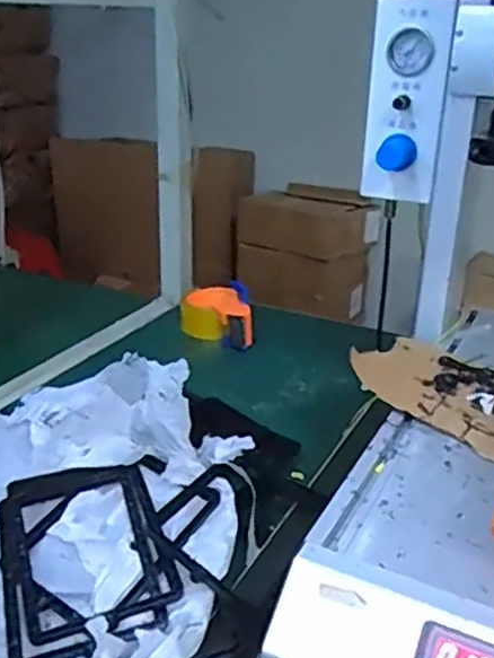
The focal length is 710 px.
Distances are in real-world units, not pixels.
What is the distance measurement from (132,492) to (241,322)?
0.439m

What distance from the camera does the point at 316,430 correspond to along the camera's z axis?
863 millimetres

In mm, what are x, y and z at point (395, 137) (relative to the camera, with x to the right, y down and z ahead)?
(151, -195, 725)

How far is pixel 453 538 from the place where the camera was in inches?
19.22

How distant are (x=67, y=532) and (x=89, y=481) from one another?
51 mm

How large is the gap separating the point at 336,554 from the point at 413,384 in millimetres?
247

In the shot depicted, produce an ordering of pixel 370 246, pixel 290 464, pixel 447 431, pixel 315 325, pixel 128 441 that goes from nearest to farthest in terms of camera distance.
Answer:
pixel 447 431
pixel 128 441
pixel 290 464
pixel 315 325
pixel 370 246

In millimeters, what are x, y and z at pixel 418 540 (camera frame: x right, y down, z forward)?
(117, 143, 487)

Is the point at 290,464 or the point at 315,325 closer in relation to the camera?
the point at 290,464

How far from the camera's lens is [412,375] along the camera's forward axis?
694mm

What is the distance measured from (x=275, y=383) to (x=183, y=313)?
18.2 cm

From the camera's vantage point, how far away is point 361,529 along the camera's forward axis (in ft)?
1.631

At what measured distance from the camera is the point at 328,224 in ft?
7.077

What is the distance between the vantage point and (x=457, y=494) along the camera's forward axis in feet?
1.744

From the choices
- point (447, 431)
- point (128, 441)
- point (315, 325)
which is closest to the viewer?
point (447, 431)

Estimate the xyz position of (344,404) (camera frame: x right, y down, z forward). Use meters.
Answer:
(0.124, 0.096, 0.908)

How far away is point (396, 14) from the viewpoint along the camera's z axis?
0.690 m

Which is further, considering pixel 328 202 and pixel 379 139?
pixel 328 202

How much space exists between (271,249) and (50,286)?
0.865m

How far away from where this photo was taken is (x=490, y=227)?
85.33 inches

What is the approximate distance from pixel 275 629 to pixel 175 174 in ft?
2.773

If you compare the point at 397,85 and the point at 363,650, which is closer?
the point at 363,650

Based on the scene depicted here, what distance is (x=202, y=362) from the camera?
1.100 m
